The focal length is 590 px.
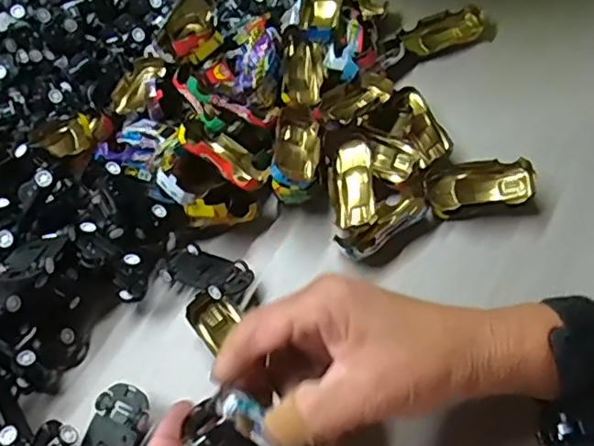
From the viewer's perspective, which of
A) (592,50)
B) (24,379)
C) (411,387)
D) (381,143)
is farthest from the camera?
(592,50)

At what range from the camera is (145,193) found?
39.2 cm

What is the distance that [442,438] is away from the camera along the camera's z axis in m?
0.308

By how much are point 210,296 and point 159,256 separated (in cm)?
5.7

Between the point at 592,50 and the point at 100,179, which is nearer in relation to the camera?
the point at 100,179

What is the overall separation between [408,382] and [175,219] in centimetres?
20.5

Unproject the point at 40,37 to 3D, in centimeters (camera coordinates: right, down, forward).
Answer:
(-18.9, -13.7, 43.6)

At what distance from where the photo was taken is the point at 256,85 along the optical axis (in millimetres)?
398

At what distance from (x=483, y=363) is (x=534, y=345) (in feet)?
0.083

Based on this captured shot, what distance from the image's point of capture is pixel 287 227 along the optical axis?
39.5 cm

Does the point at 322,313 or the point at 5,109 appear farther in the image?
the point at 5,109

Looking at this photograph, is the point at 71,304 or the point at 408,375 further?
the point at 71,304

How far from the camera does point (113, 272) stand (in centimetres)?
36.9

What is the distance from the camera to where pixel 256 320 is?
267 mm

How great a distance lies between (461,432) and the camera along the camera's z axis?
30.7 centimetres

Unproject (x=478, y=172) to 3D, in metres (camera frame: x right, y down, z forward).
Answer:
(0.117, -0.033, 0.383)

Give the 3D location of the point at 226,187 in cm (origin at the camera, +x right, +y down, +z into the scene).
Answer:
(-4.4, -2.2, 37.3)

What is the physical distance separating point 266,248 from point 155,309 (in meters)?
0.081

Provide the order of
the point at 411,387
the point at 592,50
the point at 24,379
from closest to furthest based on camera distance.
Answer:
the point at 411,387 < the point at 24,379 < the point at 592,50

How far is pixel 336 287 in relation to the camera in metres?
0.265

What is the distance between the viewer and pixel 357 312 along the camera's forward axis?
0.846 feet

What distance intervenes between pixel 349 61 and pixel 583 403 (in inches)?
10.20
